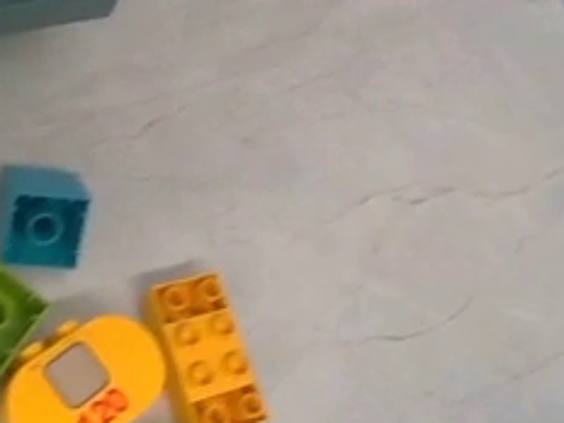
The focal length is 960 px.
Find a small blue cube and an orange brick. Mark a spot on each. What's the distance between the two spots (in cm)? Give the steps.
Small blue cube: at (42, 215), depth ~ 37.2 cm
Orange brick: at (212, 351), depth ~ 37.7 cm
Difference in the image plane ~ 8.6 cm
Depth difference = 37.7 - 37.2 = 0.5 cm
Straight-line distance = sqrt(difference in the image plane**2 + depth difference**2) = sqrt(8.6**2 + 0.5**2) = 8.6 cm
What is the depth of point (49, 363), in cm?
33.9
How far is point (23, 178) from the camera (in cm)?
37.7
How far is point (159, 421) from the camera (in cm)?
37.6
